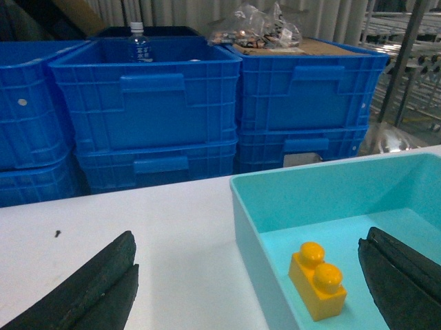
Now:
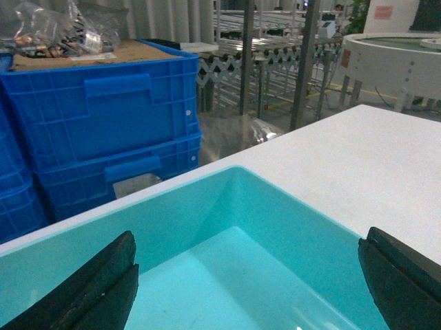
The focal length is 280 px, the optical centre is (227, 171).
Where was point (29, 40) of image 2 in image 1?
[243, 34]
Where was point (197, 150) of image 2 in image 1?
[360, 141]
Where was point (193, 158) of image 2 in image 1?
[354, 148]
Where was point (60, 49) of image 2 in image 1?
[263, 42]
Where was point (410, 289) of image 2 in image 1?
on the gripper
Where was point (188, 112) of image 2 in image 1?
[363, 105]
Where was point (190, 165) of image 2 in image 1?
[350, 153]
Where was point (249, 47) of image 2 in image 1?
[408, 52]
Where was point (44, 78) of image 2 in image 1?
[269, 62]
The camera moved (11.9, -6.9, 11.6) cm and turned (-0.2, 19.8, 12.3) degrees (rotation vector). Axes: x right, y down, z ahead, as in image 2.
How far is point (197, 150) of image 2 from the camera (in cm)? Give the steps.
Match in image 1: (360, 141)
Lens distortion: small
With the camera's turn undone = (360, 141) rotated by (0.2, -19.8, -12.3) degrees = (247, 127)
Disparity in x = 247 - 197 = 50 px
Pixels from centre = 247 - 227 = 20 px
Depth = (focal length × move right - pixels from centre × move ahead) / disparity = (280 × 11.9 - 20 × 11.6) / 50 = (3332 - 232) / 50 = 3100 / 50 = 62.0 cm
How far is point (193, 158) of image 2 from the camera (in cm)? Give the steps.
Match in image 1: (354, 148)
Lens distortion: small
With the camera's turn undone = (354, 148) rotated by (0.2, -19.8, -12.3) degrees = (243, 135)
Disparity in x = 243 - 193 = 50 px
Pixels from centre = 243 - 227 = 16 px
Depth = (focal length × move right - pixels from centre × move ahead) / disparity = (280 × 11.9 - 16 × 11.6) / 50 = (3332 - 185.6) / 50 = 3146.4 / 50 = 62.9 cm
